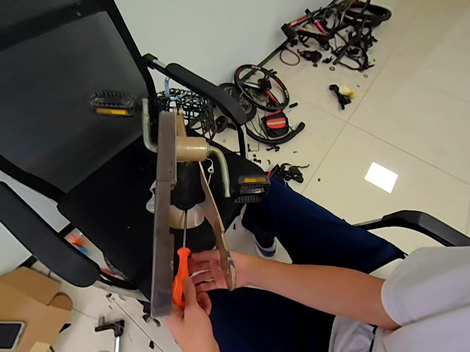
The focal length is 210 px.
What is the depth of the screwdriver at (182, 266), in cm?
43.7
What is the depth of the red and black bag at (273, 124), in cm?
136.1
